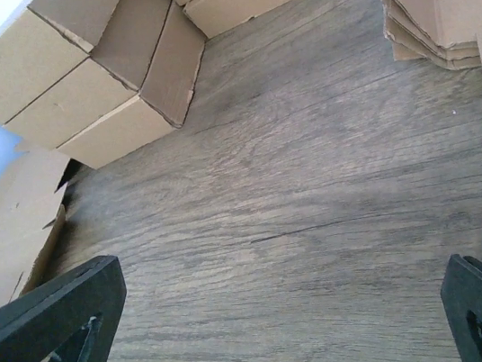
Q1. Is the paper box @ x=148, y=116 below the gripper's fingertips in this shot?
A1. no

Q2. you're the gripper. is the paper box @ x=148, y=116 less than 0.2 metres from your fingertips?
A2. no

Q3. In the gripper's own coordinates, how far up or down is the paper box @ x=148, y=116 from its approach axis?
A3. down: 0.065 metres

